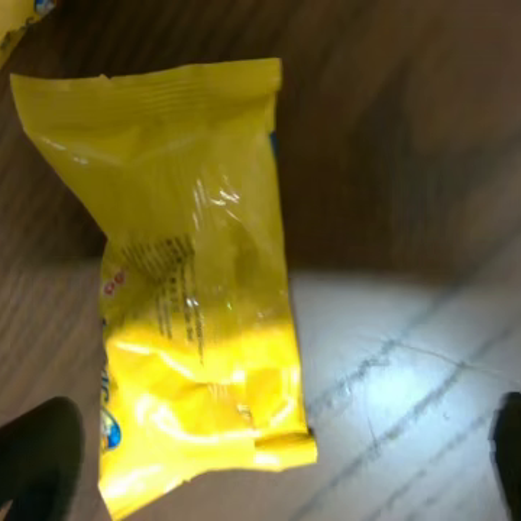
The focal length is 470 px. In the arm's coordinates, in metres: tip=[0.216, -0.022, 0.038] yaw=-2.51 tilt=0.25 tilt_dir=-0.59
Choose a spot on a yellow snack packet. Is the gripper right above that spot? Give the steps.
Yellow snack packet: pixel (151, 139)
Spot straight below the gripper: (295, 357)
Offset right in the image ≈ -0.035 m
Offset up in the image ≈ 0.059 m
Image right, in the arm's axes = (cos(yaw), sin(yaw)) = (cos(-2.51), sin(-2.51)) = (-0.807, -0.590)
Image up, in the arm's axes = (-sin(yaw), cos(yaw)) = (0.590, -0.807)
Move = offset right * image right + offset up * image up = -0.035 * (-0.807, -0.590) + 0.059 * (0.590, -0.807) = (0.063, -0.027) m
Goal = tip + move = (0.216, -0.022) + (0.063, -0.027) = (0.279, -0.049) m
Length of the move = sqrt(0.063^2 + (-0.027)^2) = 0.069 m
Lined up (within 0.02 m)? 0.069 >= 0.02, so no
